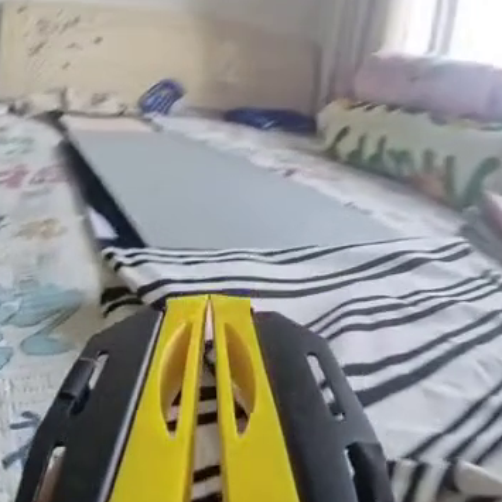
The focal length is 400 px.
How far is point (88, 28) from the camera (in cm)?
245.6
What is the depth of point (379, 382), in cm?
43.2
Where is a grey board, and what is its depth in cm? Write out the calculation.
Location: (174, 190)
Edge pixels: (97, 178), (394, 231)
Span in the image = sqrt((394 - 97)^2 + (231 - 178)^2) = 302 px
Actual span: about 78.0 cm
Distance = focal length * actual span / span in the image = 400 * 78.0 / 302 = 103.3 cm
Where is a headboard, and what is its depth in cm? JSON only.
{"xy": [89, 48], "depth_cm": 251.8}
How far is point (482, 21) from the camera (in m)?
2.026
